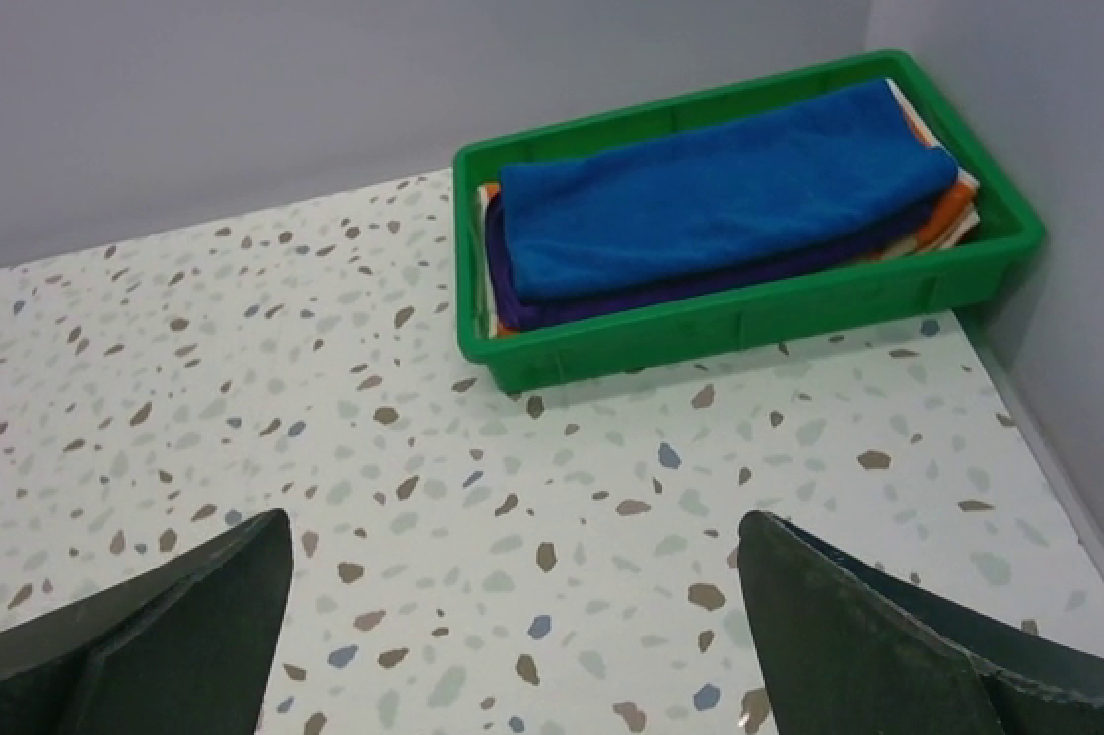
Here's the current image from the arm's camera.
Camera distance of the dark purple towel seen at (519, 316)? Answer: Close to 53.3 centimetres.
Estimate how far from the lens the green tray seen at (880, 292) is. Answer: It's about 49.9 centimetres away.
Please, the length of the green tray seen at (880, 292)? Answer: I'd guess 36.8 centimetres.
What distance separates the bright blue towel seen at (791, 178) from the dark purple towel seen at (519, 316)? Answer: 22.4 centimetres
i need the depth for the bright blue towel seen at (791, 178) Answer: Depth: 55.7 centimetres.
